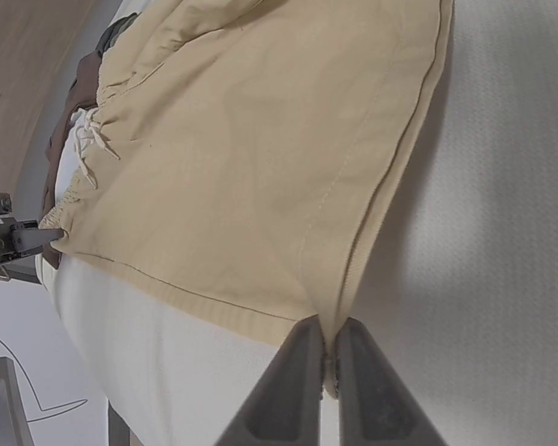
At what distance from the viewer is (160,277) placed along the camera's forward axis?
8.66 inches

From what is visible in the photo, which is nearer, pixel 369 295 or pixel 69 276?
pixel 369 295

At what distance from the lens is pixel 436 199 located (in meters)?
0.111

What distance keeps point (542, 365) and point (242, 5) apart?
0.274 metres

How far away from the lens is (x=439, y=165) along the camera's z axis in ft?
0.366

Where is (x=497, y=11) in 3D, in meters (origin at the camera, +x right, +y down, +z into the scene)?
(0.094, -0.089, 0.093)

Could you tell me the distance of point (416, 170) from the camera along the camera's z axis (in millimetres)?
119

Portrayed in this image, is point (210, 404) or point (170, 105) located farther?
point (170, 105)

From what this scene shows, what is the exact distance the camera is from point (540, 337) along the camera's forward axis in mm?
79

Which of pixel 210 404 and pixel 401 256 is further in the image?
pixel 210 404

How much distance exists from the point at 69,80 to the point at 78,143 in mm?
704

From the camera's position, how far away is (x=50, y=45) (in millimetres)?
783

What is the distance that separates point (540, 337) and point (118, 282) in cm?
34.0

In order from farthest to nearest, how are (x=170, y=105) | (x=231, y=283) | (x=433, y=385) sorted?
1. (x=170, y=105)
2. (x=231, y=283)
3. (x=433, y=385)

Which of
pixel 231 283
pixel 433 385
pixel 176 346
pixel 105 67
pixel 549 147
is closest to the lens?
pixel 549 147

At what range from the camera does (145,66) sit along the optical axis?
292mm

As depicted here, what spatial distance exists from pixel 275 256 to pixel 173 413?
15.9 centimetres

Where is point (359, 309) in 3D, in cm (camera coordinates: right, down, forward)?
(3.3, 3.7, 12.8)

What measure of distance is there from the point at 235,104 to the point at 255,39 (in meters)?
0.051

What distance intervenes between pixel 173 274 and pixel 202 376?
0.068m

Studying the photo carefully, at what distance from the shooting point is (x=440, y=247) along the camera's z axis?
0.108 m

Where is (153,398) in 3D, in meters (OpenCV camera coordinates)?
(-0.101, 0.142, 0.235)

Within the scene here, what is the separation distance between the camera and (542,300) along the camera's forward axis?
8.0cm
